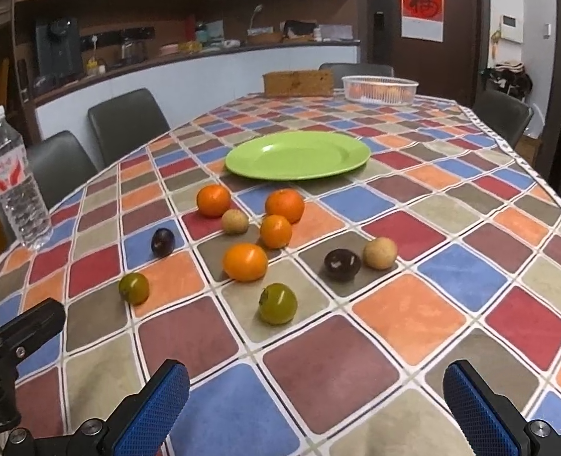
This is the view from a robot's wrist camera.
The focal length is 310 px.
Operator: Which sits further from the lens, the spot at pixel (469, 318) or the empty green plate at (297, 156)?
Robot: The empty green plate at (297, 156).
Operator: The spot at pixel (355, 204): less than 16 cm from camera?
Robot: No.
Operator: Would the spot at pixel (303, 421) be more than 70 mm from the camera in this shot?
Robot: Yes.
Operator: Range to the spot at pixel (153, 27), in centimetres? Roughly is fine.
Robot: 169 cm.
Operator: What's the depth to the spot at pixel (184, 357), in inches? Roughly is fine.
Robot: 8 in.
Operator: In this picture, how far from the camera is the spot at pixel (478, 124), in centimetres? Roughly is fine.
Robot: 71 cm.
